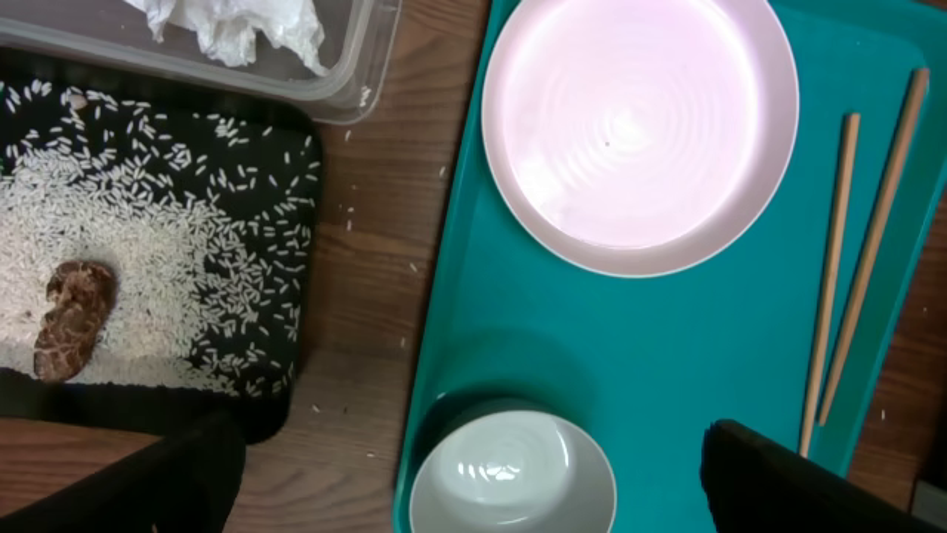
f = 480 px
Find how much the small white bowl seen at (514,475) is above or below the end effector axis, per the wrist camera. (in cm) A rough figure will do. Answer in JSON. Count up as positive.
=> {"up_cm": -19}
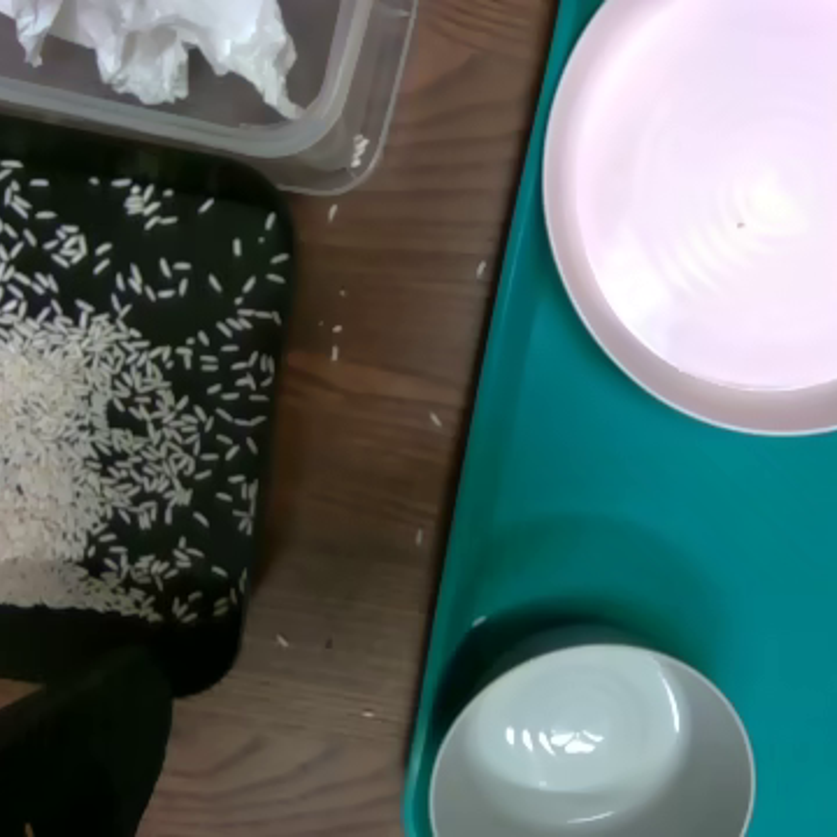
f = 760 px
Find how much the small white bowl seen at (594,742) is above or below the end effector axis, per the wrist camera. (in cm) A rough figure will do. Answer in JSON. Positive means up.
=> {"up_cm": -19}
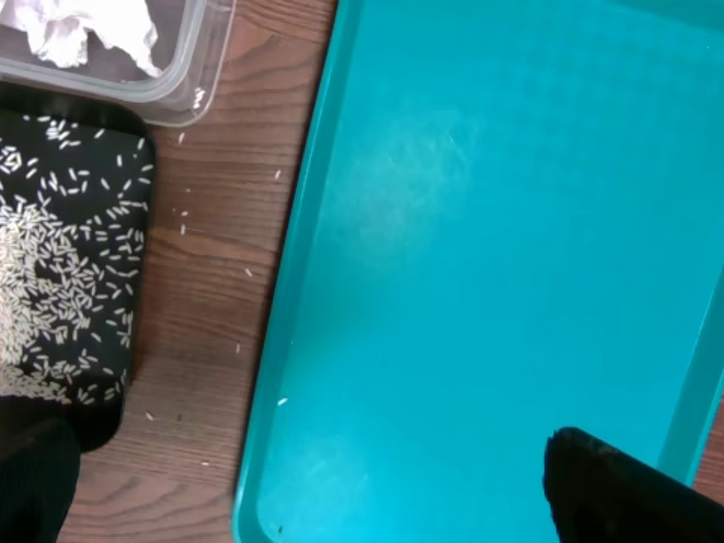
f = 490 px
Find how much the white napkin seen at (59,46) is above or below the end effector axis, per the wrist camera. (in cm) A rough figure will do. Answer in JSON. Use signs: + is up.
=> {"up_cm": 7}
